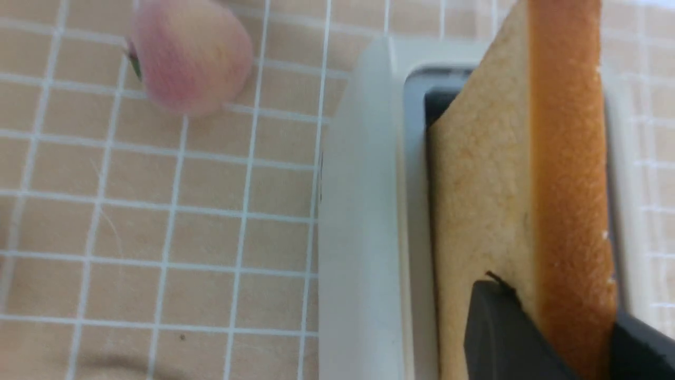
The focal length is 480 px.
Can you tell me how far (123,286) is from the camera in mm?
325

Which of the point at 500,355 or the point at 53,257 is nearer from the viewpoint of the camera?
the point at 500,355

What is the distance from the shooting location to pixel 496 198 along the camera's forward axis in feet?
0.37

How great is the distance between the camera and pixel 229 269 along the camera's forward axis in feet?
1.11

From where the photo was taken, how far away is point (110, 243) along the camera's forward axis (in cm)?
32.9

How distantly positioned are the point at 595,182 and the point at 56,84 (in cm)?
37.0

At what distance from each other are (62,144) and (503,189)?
1.082ft

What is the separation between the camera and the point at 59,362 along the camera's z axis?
30.9cm

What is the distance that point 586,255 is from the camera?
9.0 cm

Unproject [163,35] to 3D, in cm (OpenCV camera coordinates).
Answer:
(-11.0, -9.9, 29.6)

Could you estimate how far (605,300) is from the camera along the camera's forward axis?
9.0 cm

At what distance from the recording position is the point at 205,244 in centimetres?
34.0

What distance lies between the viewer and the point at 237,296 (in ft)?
1.10

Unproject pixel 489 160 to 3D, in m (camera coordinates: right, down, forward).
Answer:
(0.036, -0.009, 0.117)

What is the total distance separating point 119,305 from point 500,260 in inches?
11.35

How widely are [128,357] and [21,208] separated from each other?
125 mm

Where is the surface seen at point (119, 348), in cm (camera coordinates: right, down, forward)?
(-14.6, 10.1, 31.6)

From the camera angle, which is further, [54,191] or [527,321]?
[54,191]

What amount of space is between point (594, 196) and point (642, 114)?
0.47 m

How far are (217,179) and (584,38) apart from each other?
0.969 ft

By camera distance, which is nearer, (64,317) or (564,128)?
(564,128)
